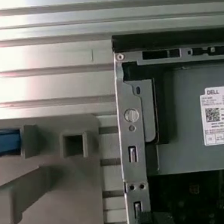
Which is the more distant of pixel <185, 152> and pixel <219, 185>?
Pixel <219, 185>
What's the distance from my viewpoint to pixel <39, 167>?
365 millimeters
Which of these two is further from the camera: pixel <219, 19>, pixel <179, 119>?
Pixel <219, 19>
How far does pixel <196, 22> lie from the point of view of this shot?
379 millimeters
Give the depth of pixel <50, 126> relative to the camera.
377 millimeters
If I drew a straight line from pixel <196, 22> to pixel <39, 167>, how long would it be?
268 millimeters
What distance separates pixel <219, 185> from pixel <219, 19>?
209 millimeters
